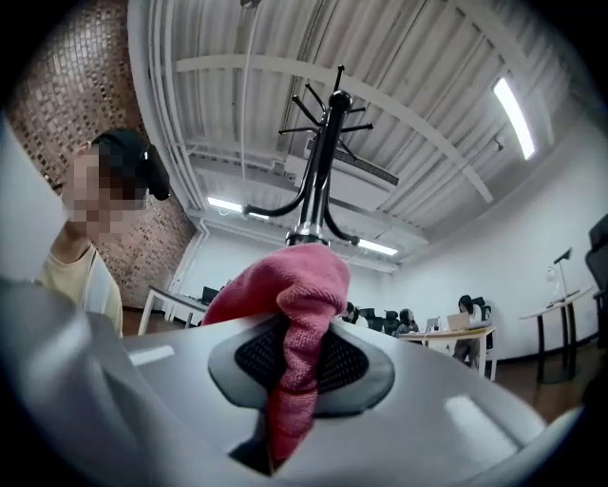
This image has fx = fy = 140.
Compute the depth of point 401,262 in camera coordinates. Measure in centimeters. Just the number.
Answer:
348.3
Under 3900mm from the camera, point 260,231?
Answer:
Yes
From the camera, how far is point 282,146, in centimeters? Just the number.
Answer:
189.2
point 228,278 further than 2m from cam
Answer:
Yes
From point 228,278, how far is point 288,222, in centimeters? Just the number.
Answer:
199.7
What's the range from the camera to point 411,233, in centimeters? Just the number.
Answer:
267.8
